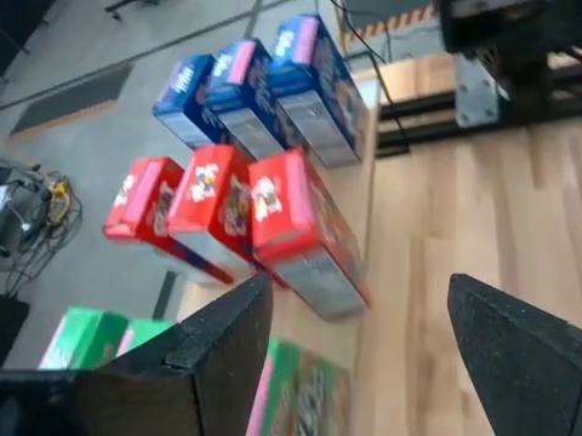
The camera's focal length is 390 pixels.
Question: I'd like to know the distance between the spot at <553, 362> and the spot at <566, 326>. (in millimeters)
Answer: 12mm.

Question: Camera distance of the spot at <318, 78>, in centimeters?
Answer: 32.0cm.

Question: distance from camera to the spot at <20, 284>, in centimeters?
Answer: 252.0cm.

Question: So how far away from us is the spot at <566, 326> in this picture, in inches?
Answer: 2.7in.

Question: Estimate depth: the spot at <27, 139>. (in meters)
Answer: 3.570m.

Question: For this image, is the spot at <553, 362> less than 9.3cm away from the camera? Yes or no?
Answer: Yes.

